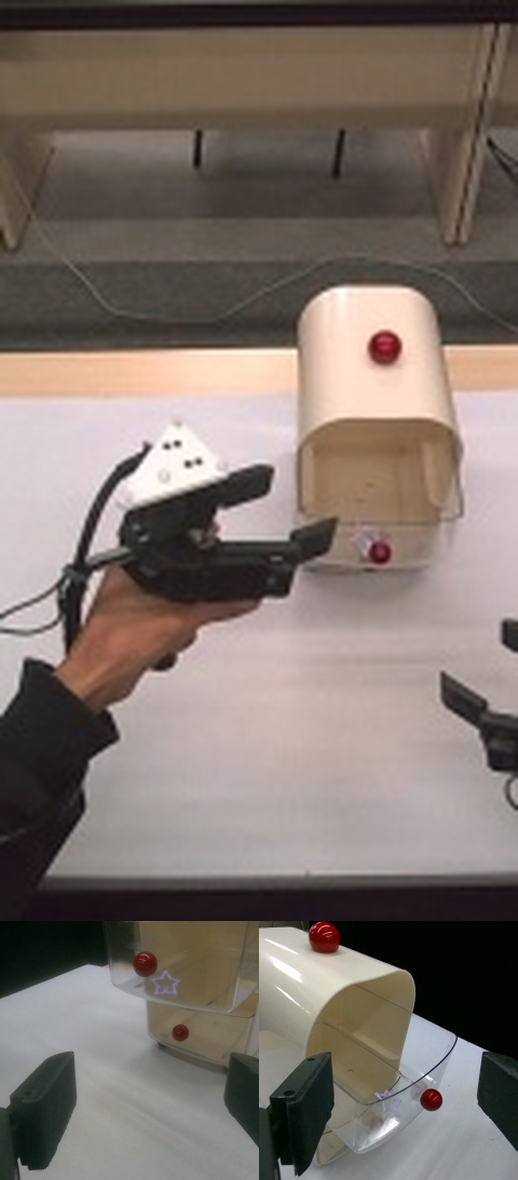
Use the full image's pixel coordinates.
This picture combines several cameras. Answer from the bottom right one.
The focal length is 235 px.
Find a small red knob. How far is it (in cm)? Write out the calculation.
Location: (432, 1099)
Opposite edges: (423, 1092), (438, 1107)
Apparent size = sqrt((438 - 423)^2 + (1107 - 1092)^2) = 21 px
Actual size ≈ 1.5 cm
Distance = focal length * actual size / apparent size = 235 * 1.5 / 21 = 16.8 cm
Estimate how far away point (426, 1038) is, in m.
0.236
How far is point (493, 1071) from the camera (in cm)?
9.2
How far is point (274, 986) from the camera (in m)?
0.173
